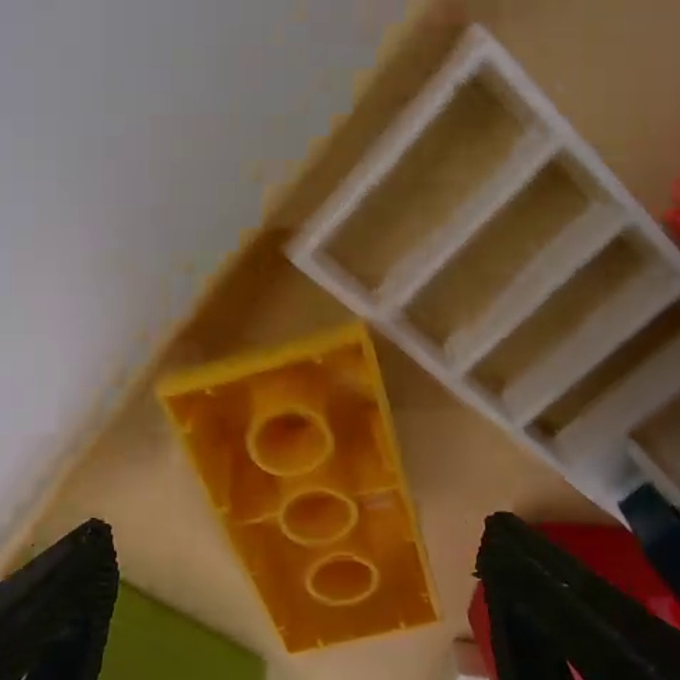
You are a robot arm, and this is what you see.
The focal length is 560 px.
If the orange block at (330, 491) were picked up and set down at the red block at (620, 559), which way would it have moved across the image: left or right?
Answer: Right
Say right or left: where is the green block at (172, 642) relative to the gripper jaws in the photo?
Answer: Left
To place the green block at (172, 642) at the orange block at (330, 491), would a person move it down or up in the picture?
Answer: Up
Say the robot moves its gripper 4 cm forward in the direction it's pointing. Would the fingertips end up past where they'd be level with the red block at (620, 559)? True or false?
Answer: True
